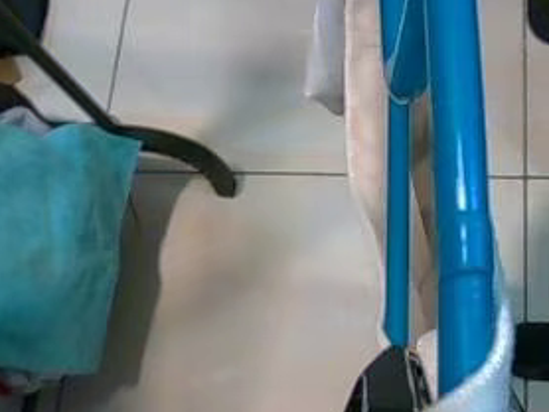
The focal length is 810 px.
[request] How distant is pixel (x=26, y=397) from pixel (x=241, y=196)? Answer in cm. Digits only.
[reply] 37.6
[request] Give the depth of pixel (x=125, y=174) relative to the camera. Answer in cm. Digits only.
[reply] 89.4
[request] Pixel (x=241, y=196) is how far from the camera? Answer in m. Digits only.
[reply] 1.113
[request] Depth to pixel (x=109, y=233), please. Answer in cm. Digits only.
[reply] 87.0
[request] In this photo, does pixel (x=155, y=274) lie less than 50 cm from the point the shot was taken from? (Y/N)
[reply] N
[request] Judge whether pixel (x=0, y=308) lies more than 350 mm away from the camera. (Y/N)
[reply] Y
